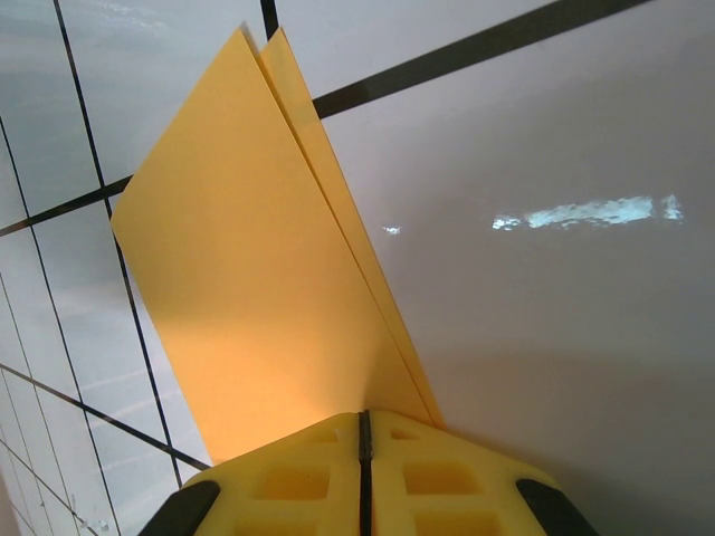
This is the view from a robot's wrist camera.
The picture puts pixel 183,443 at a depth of 16.1cm.
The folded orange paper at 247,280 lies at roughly 11.0cm from the camera.
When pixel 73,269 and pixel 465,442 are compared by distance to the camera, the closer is pixel 465,442.
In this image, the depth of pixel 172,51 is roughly 10.9cm.
